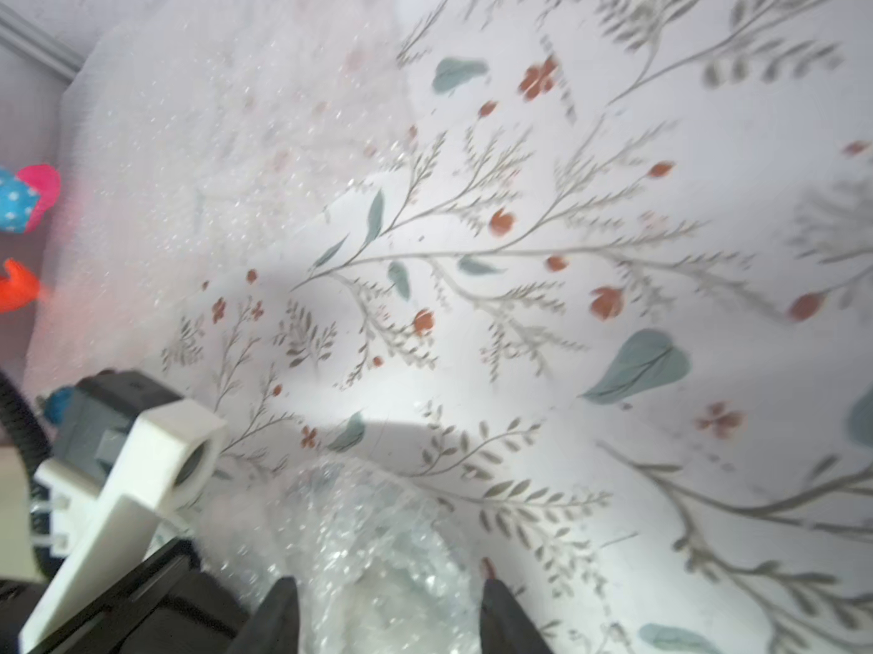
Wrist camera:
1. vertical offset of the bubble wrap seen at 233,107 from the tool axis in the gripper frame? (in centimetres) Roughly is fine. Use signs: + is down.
-11
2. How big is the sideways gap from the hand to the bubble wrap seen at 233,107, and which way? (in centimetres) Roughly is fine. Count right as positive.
-13
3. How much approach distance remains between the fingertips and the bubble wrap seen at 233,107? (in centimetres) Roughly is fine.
32
